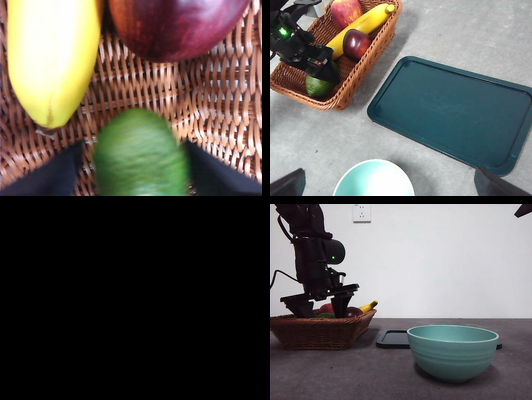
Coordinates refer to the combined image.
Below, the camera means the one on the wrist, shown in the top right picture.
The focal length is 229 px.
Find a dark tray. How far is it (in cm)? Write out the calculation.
Location: (454, 110)
Edge pixels: (386, 79), (526, 137)
Span in pixels = sqrt((526 - 386)^2 + (137 - 79)^2) = 152 px
Real span: about 26.9 cm
Depth = focal length * real span / span in pixels = 229 * 26.9 / 152 = 40.5 cm
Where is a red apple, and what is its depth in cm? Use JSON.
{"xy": [347, 10], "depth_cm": 51.0}
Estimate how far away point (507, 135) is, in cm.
35.7
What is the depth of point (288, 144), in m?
0.471
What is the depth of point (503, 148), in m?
0.350
